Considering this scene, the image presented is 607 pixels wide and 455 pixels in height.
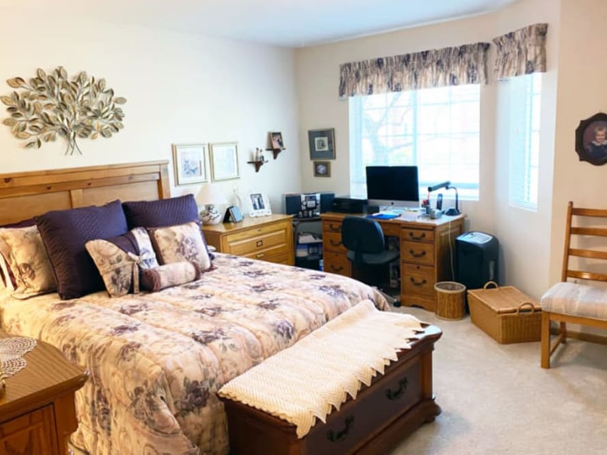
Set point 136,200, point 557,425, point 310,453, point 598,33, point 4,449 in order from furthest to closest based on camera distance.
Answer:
1. point 136,200
2. point 598,33
3. point 557,425
4. point 310,453
5. point 4,449

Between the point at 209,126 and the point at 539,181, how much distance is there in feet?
8.93

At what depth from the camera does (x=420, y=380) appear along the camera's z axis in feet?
8.71

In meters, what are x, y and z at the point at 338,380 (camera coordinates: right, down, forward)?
(0.14, 0.62, 2.08)

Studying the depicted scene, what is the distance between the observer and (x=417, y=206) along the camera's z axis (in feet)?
15.3

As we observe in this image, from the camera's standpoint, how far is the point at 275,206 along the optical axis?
5.31m

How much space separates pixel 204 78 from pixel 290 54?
47.9 inches

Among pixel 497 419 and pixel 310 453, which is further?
pixel 497 419

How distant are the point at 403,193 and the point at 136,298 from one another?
8.47 ft

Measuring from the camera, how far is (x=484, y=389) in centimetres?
297

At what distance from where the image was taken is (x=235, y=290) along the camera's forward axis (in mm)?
2941

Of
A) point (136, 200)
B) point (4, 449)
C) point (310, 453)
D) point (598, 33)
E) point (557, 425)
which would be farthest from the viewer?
point (136, 200)

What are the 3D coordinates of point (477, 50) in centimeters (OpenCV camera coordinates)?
(142, -145, 423)

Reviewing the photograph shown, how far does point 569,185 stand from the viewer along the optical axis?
350cm

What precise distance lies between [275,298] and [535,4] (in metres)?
2.79

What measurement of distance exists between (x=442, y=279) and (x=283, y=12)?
2.45 metres

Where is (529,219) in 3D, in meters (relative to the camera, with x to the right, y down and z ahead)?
(1.70, -0.06, 3.90)

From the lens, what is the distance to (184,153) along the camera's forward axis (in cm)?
436

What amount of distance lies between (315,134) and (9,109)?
2.92 metres

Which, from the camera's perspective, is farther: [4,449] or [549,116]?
[549,116]

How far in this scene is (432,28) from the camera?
4.47m

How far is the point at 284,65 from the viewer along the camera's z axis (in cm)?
527

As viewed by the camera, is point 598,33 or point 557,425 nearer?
point 557,425
